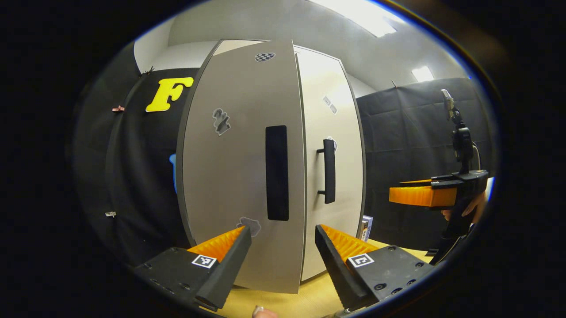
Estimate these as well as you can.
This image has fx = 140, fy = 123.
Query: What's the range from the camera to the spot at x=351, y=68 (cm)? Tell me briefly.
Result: 162.4cm, roughly.
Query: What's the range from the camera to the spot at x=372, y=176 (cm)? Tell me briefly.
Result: 102.9cm, roughly.
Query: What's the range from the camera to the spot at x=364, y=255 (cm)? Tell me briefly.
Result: 6.2cm, roughly.
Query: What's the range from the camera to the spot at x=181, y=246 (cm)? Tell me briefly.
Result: 54.2cm, roughly.
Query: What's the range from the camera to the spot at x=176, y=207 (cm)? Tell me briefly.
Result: 58.4cm, roughly.
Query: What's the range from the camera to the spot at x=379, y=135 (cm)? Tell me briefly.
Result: 98.9cm, roughly.
